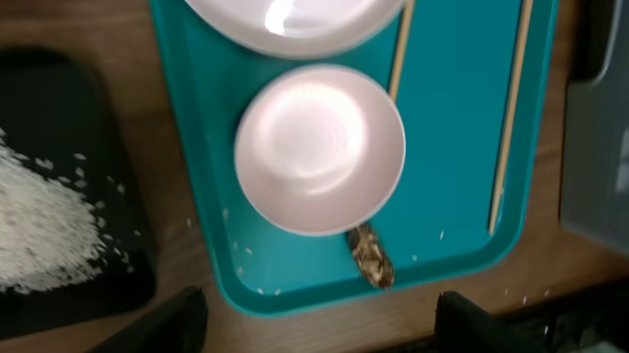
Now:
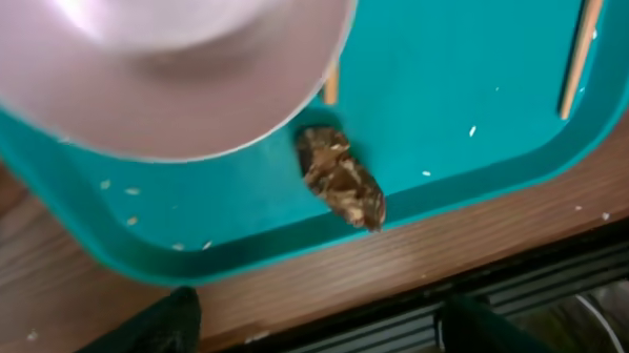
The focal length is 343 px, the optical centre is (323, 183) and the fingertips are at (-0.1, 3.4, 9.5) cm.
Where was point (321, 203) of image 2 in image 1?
[355, 269]
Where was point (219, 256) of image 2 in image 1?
[284, 300]
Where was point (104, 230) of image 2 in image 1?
[225, 273]
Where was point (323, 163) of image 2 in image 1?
[362, 244]
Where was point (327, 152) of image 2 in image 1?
[365, 238]
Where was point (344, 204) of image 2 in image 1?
[371, 269]
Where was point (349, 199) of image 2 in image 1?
[374, 266]
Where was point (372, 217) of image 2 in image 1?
[387, 279]
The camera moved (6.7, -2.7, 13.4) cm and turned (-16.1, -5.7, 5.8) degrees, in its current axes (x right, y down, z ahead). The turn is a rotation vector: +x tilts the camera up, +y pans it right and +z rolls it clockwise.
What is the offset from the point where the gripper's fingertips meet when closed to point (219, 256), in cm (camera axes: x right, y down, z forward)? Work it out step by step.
In image 1: (284, 300)
Lens distortion: small
Without the rotation = (284, 300) rotated by (16.1, 5.7, -5.8) degrees = (326, 201)
Shift in x = 326 − 219 = 107 px
Pixels from centre = 326 − 323 = 3 px
Depth = (focal length × move right − pixels from centre × move ahead) / shift = (343 × 6.7 − 3 × 13.4) / 107 = (2298.1 − 40.2) / 107 = 2257.9 / 107 = 21.1 cm
Right of the camera = (x − centre x) × depth / focal length = (219 − 323) × 21.1 / 343 = -6.4 cm
Down from the camera = (y − centre y) × depth / focal length = (256 − 183) × 21.1 / 343 = 4.5 cm
Offset = (right, down, depth) − fingertips = (-6.4, 4.5, 21.1) − (-0.1, 3.4, 9.5) = (-6.3, 1.1, 11.6) cm
Between the fingers? no
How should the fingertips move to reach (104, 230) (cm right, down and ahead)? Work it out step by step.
In image 1: (225, 273)
Lens distortion: small
Without the rotation = (225, 273) rotated by (16.1, 5.7, -5.8) degrees = (268, 181)
Shift in x = 268 − 104 = 164 px
Pixels from centre = 268 − 323 = -55 px
Depth = (focal length × move right − pixels from centre × move ahead) / shift = (343 × 6.7 − (-55) × 13.4) / 164 = (2298.1 − (-737)) / 164 = 3035.1 / 164 = 18.5 cm
Right of the camera = (x − centre x) × depth / focal length = (104 − 323) × 18.5 / 343 = -11.8 cm
Down from the camera = (y − centre y) × depth / focal length = (230 − 183) × 18.5 / 343 = 2.5 cm
Offset = (right, down, depth) − fingertips = (-11.8, 2.5, 18.5) − (-0.1, 3.4, 9.5) = (-11.7, -0.9, 9.0) cm
Between the fingers? no
